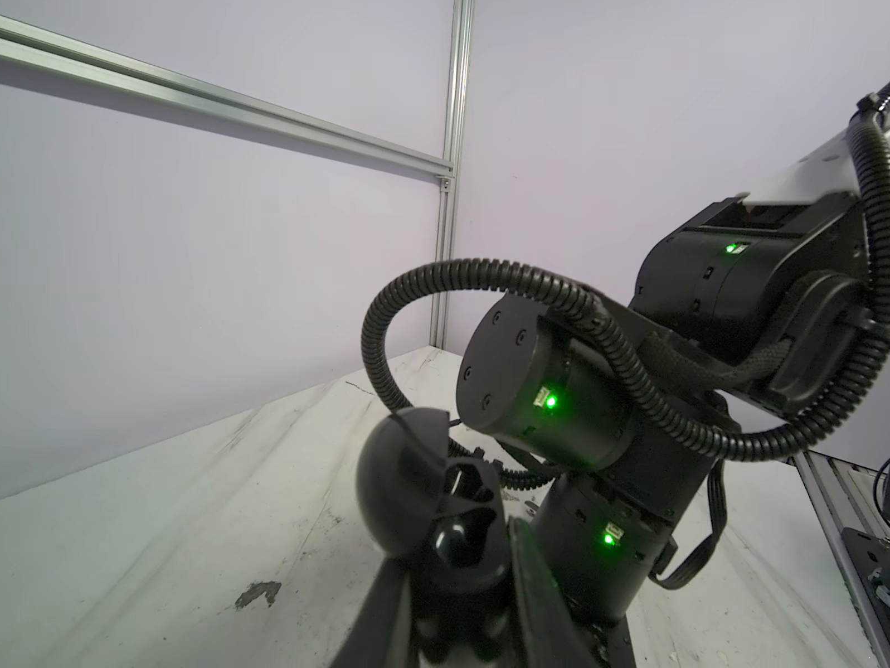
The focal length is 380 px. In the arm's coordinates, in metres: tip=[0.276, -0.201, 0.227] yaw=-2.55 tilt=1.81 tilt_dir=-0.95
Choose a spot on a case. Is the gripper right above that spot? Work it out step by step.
Case: pixel (403, 463)
Spot straight below the gripper: (466, 541)
Offset right in the picture ≈ -0.015 m
Offset up in the picture ≈ -0.010 m (as if seen from straight overhead; perspective puts the point's pixel above the landing spot)
Picture right, in the arm's axes = (cos(yaw), sin(yaw)) = (cos(-2.55), sin(-2.55)) = (-0.830, -0.558)
Picture up, in the arm's axes = (-sin(yaw), cos(yaw)) = (0.558, -0.830)
Move = offset right × picture right + offset up × picture up = -0.015 × (-0.830, -0.558) + (-0.010) × (0.558, -0.830) = (0.007, 0.017) m
Target = tip + move = (0.276, -0.201) + (0.007, 0.017) = (0.283, -0.184) m
Length of the move = √(0.007² + 0.017²) = 0.018 m
Lined up (within 0.02 m)? 0.018 < 0.02, so yes
